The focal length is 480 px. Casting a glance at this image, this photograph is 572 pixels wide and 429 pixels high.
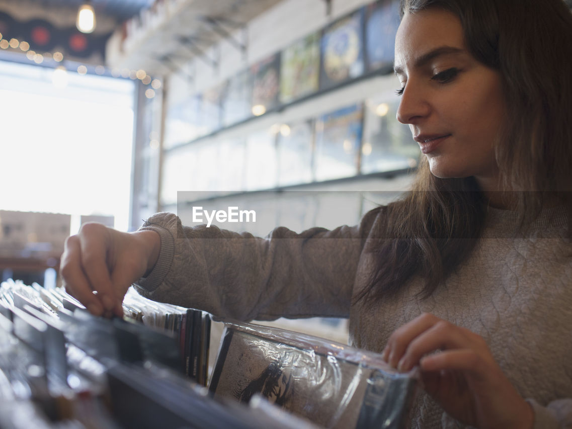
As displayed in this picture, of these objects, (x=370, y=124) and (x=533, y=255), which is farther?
(x=370, y=124)

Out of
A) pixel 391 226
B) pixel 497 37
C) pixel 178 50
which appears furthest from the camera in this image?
pixel 178 50

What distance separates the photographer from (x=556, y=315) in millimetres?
702

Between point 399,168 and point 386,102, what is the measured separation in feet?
1.13

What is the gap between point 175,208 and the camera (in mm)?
4704

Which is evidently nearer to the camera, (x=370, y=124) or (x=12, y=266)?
(x=370, y=124)

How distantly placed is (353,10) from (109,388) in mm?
2546

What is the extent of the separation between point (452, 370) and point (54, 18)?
5494mm

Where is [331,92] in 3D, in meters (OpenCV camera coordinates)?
(0.26, -0.69, 2.72)

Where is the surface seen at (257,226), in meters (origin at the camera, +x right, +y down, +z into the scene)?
(-0.19, 0.08, 3.25)

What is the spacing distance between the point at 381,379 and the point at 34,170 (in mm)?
5277

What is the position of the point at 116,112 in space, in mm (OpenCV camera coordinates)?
(-1888, -1132, 5316)

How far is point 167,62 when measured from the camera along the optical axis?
4655 mm

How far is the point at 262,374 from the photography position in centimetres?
63

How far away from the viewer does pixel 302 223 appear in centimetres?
286

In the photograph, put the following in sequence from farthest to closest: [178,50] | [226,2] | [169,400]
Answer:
[178,50] > [226,2] > [169,400]

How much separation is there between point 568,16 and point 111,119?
16.8 feet

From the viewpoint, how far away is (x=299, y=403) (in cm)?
57

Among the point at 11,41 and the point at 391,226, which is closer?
the point at 391,226

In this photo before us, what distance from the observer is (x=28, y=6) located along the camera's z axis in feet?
15.7

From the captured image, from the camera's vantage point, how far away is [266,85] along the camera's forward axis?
10.9 ft

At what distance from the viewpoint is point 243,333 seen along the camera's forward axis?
69 centimetres

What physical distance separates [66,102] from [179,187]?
1702 millimetres
